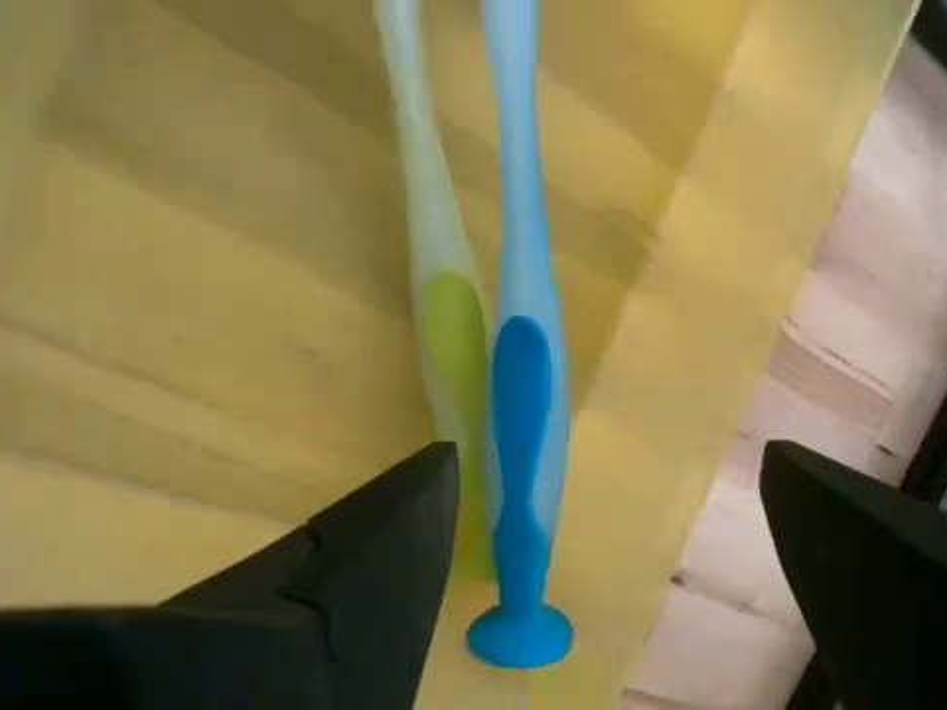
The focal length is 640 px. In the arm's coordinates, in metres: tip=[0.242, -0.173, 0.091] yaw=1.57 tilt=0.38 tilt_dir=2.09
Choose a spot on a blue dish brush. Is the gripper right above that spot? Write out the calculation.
Blue dish brush: pixel (517, 395)
Spot straight below the gripper: (520, 388)
Offset right in the picture ≈ -0.001 m
Offset up in the picture ≈ -0.002 m
Picture right, in the arm's axes = (cos(yaw), sin(yaw)) = (cos(1.57), sin(1.57)) = (0.001, 1.000)
Picture up, in the arm's axes = (-sin(yaw), cos(yaw)) = (-1.000, 0.001)
Move = offset right · picture right + offset up · picture up = -0.001 · (0.001, 1.000) + (-0.002) · (-1.000, 0.001) = (0.002, -0.001) m
New position = tip + move = (0.242, -0.173) + (0.002, -0.001) = (0.244, -0.174) m
Distance to move = √(0.002² + (-0.001)²) = 0.002 m
Lined up (within 0.02 m)? 0.002 < 0.02, so yes
